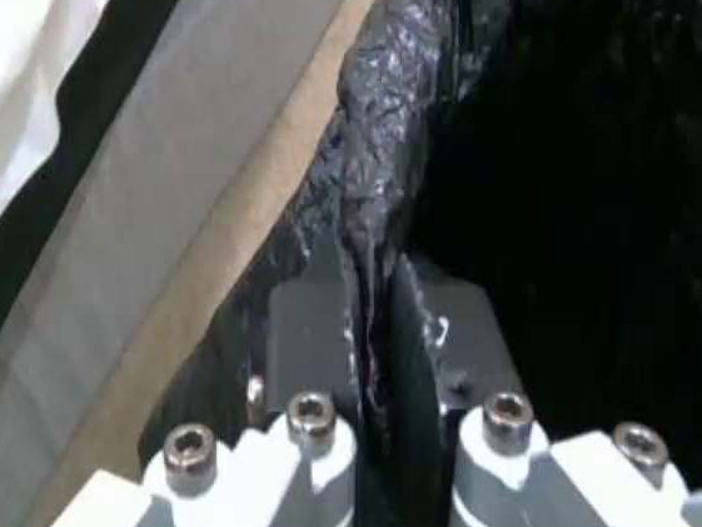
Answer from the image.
Would you say point (433, 505) sits under 4.2 centimetres away from the camera?
(a) Yes (b) No
(b) No
How far is point (128, 303) located from point (657, 139)?
(a) 51.2 centimetres (b) 30.3 centimetres
(a) 51.2 centimetres
Of point (129, 3) and point (128, 303), which is a longer way from the camera?
(a) point (128, 303) (b) point (129, 3)
(a) point (128, 303)
What's the range from the camera to point (657, 139)?
(a) 20.2 centimetres (b) 11.5 centimetres (c) 6.6 centimetres (d) 3.8 centimetres
(a) 20.2 centimetres
checking depth order, point (123, 31) or point (279, 43) nearer the camera?
(a) point (123, 31) (b) point (279, 43)
(a) point (123, 31)
Please report the distance between the lens and point (148, 159).
(a) 57.3 centimetres (b) 27.1 centimetres
(a) 57.3 centimetres
